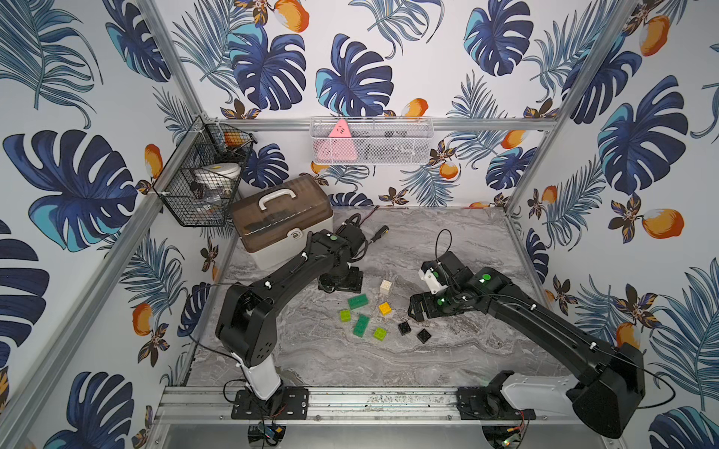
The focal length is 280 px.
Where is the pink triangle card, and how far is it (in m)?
(339, 147), 0.888 m
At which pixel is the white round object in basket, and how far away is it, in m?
(215, 174), 0.807 m
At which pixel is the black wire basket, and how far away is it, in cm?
(199, 180), 82.0 cm
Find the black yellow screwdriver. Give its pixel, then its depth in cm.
(385, 229), 113.0 cm
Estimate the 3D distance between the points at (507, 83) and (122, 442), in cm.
138.5
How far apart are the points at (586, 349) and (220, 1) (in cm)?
108.0
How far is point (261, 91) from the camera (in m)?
0.878
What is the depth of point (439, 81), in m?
0.858
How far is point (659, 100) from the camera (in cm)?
63.3
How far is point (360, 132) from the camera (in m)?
0.965
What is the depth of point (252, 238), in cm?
90.9
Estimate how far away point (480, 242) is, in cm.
112.1
